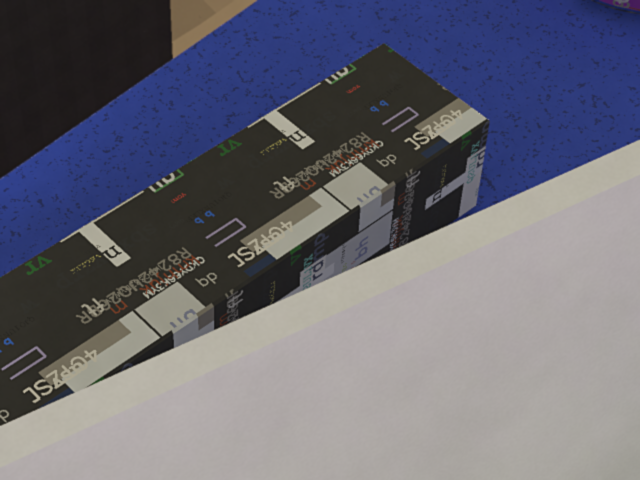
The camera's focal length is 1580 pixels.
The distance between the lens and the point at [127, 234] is 43 centimeters.
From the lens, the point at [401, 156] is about 46 centimeters away.
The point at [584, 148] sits 52 centimeters from the camera.
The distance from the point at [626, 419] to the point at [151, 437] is 14 centimeters.
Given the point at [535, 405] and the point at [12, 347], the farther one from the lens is the point at [12, 347].
